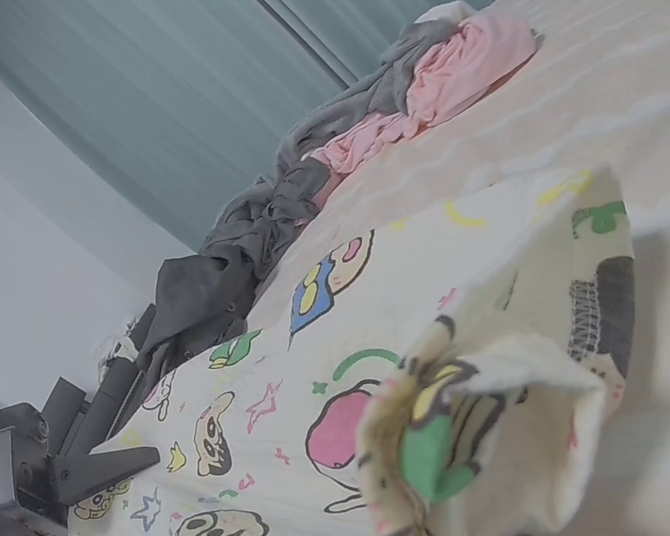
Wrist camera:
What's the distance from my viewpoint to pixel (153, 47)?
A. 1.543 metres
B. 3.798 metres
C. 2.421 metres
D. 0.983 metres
A
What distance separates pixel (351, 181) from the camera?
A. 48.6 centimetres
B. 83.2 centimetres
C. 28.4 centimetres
A
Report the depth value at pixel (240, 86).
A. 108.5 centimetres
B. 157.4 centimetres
B
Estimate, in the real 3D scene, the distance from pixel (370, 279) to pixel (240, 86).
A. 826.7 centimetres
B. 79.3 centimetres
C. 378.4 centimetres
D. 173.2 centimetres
D
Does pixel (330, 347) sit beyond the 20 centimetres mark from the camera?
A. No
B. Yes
A
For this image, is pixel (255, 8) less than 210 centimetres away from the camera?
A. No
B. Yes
B
